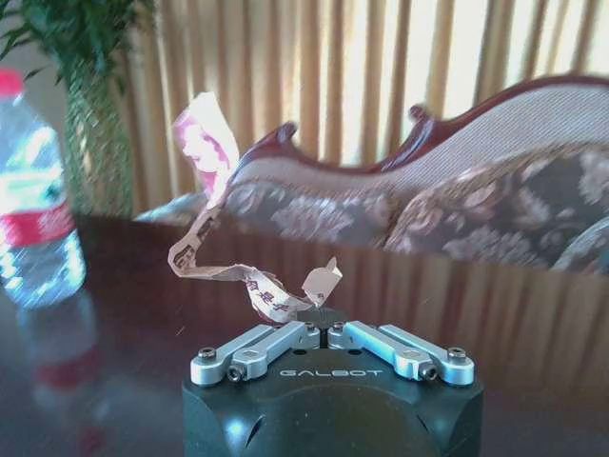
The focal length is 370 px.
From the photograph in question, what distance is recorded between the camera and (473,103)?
5.933 feet

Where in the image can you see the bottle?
[32,209]

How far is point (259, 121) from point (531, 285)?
2.111 meters

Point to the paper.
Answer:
[255,283]

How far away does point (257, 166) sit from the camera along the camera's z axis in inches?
67.60

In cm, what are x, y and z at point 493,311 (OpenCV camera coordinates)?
(17.2, 7.2, 33.2)

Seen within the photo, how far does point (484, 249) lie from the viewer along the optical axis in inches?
48.24

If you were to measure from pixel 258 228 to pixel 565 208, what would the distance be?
3.459 feet

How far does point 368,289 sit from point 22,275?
1.059 feet

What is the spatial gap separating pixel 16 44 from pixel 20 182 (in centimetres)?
195.3

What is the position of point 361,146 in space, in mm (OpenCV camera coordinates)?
(341, -483, 2113)

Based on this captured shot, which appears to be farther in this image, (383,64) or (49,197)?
(383,64)

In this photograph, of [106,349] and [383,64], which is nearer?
[106,349]

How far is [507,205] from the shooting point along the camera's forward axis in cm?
121.6

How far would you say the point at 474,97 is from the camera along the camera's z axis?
5.926 ft

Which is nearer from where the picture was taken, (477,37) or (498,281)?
(498,281)

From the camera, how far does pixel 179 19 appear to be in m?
2.230

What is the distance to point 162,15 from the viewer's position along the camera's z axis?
7.380 feet

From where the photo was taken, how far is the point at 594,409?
232 millimetres
